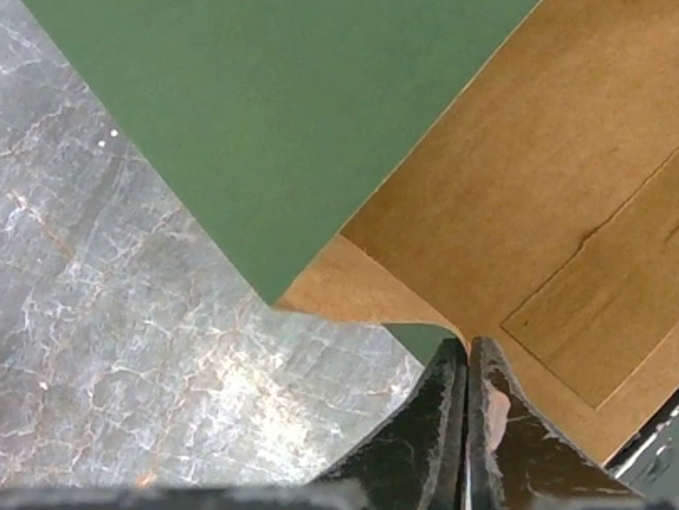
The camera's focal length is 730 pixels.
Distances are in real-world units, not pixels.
| Euclidean distance the spot at (26,14) to the spot at (384,379) | 239 mm |
| lens-to-spot at (659,165) distance | 202 mm |
| the spot at (26,14) distance to camera | 367 mm |
| farther of the spot at (120,366) and the spot at (508,499) | The spot at (120,366) |
| the spot at (88,164) distance from lens | 366 mm |
